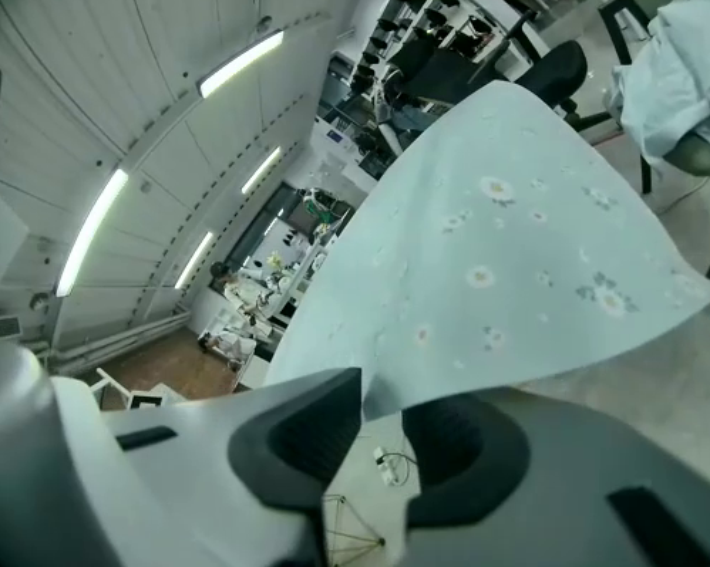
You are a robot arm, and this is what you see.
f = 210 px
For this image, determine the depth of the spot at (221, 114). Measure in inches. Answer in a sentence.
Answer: The distance from the camera to the spot at (221, 114) is 85.6 in.
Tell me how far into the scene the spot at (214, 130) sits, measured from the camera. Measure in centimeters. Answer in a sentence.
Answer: Measured from the camera, the spot at (214, 130) is 228.6 cm away.
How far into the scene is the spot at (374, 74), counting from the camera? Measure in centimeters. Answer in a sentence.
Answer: The spot at (374, 74) sits 220.0 cm from the camera.
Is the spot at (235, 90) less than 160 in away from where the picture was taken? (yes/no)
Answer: yes
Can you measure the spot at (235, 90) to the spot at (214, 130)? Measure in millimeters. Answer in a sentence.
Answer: Between the spot at (235, 90) and the spot at (214, 130), the distance is 620 mm.
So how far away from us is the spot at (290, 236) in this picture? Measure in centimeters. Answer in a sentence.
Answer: The spot at (290, 236) sits 520.4 cm from the camera.
